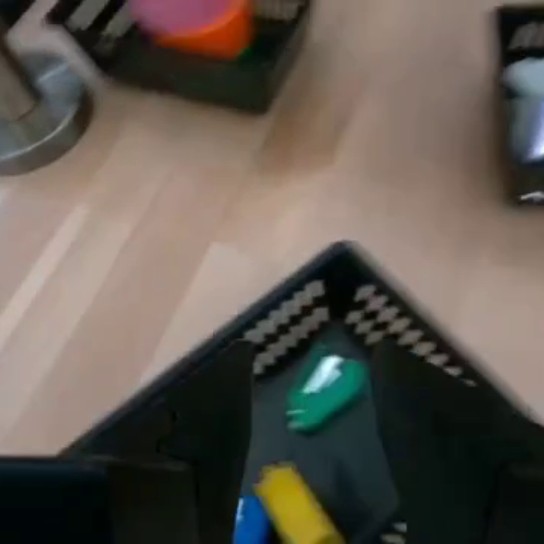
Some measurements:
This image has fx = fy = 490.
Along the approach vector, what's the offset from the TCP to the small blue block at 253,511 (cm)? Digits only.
6.2
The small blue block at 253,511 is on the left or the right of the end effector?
left
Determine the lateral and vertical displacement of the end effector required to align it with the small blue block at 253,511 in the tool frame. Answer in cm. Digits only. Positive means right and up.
(-1.6, -10.7)
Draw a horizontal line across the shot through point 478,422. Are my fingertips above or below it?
above
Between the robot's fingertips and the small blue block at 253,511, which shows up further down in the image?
the small blue block at 253,511
